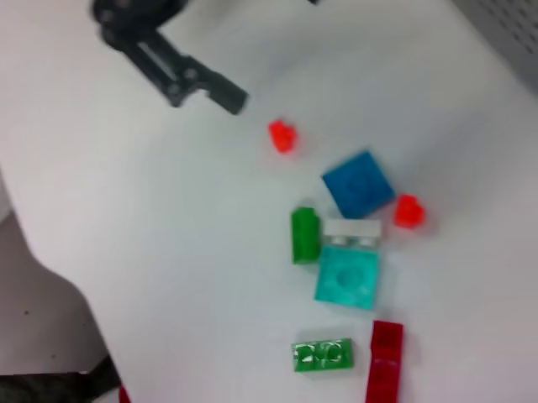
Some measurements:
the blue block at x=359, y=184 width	3 cm
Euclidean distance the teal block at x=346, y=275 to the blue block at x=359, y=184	5 cm
